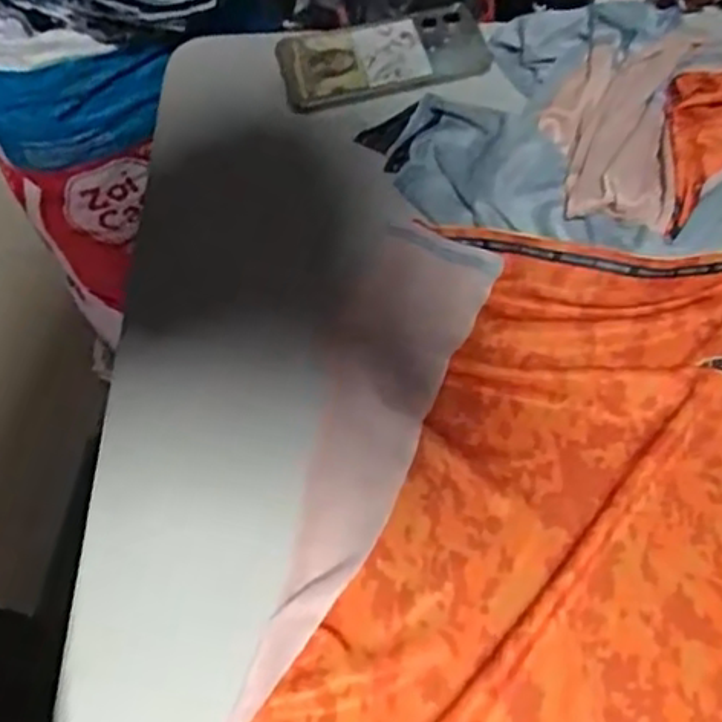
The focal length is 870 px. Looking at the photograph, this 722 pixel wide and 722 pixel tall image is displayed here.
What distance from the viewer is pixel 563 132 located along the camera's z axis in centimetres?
64.9

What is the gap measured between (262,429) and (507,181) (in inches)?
9.55

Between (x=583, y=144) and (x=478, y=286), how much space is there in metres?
0.124

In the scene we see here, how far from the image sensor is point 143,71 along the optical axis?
36.06 inches

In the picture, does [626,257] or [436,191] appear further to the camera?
[436,191]

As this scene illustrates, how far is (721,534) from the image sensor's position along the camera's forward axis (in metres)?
0.504

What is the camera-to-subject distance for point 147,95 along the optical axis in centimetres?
95.0

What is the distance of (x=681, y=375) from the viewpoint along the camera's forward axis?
1.797 ft

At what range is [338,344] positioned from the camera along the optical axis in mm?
629

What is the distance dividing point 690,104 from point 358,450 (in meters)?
0.327

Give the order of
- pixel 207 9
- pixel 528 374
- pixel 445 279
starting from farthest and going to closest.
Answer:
pixel 207 9
pixel 445 279
pixel 528 374

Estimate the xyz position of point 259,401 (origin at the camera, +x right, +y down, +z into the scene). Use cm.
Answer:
(-7.1, 2.9, 62.3)

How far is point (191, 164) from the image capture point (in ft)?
2.465

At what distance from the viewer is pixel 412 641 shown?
19.46 inches

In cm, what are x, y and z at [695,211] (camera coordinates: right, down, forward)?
(22.2, -9.9, 56.9)

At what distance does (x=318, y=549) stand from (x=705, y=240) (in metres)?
0.319

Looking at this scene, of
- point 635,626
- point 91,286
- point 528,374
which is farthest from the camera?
point 91,286

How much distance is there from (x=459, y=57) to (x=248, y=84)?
18.0 cm

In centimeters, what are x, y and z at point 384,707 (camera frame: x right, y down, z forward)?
(1.3, 19.1, 47.4)

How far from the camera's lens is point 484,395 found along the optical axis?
56.5cm

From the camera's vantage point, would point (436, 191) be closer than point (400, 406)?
No

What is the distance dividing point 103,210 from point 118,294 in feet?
0.446

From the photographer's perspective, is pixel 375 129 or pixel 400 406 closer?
pixel 400 406
